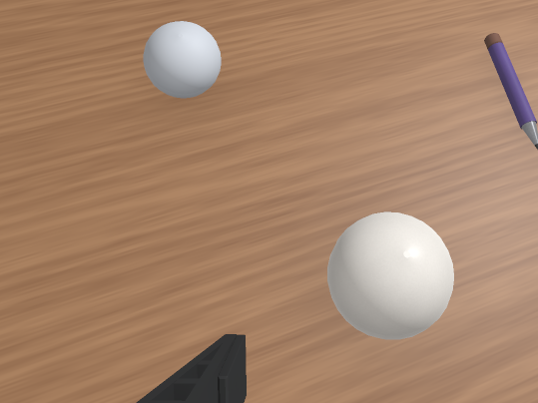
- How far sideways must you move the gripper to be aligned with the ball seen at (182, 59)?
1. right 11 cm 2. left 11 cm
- 2. left 11 cm
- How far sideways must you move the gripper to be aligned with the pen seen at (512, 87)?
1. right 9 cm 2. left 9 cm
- 1. right 9 cm
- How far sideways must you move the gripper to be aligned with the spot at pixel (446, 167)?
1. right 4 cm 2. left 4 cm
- 1. right 4 cm
